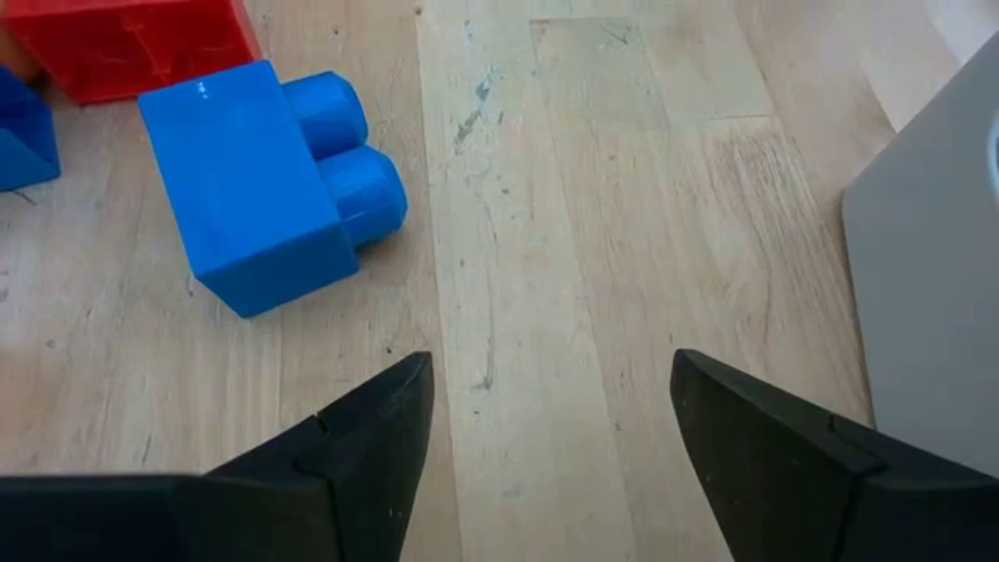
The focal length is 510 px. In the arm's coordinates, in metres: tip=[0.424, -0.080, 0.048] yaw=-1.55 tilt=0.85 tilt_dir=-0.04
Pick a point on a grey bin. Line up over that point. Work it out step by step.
Grey bin: pixel (937, 248)
Where the gripper would land: (529, 414)
Offset right in the image ≈ 0.109 m
Offset up in the image ≈ 0.037 m
Image right, in the arm's axes = (cos(yaw), sin(yaw)) = (cos(-1.55), sin(-1.55)) = (0.021, -1.000)
Image up, in the arm's axes = (-sin(yaw), cos(yaw)) = (1.000, 0.021)
Move = offset right · image right + offset up · image up = 0.109 · (0.021, -1.000) + 0.037 · (1.000, 0.021) = (0.039, -0.108) m
Goal = tip + move = (0.424, -0.080) + (0.039, -0.108) = (0.463, -0.188) m
Length of the move = √(0.039² + (-0.108)²) = 0.115 m
Lined up before the move (within 0.02 m)? 0.115 ≥ 0.02, so no
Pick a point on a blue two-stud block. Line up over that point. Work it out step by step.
Blue two-stud block: pixel (267, 178)
Where the gripper would land: (529, 414)
Offset right in the image ≈ -0.073 m
Offset up in the image ≈ 0.053 m
Image right, in the arm's axes = (cos(yaw), sin(yaw)) = (cos(-1.55), sin(-1.55)) = (0.021, -1.000)
Image up, in the arm's axes = (-sin(yaw), cos(yaw)) = (1.000, 0.021)
Move = offset right · image right + offset up · image up = -0.073 · (0.021, -1.000) + 0.053 · (1.000, 0.021) = (0.051, 0.074) m
Goal = tip + move = (0.424, -0.080) + (0.051, 0.074) = (0.475, -0.006) m
Length of the move = √(0.051² + 0.074²) = 0.090 m
Lined up before the move (within 0.02 m)? 0.090 ≥ 0.02, so no
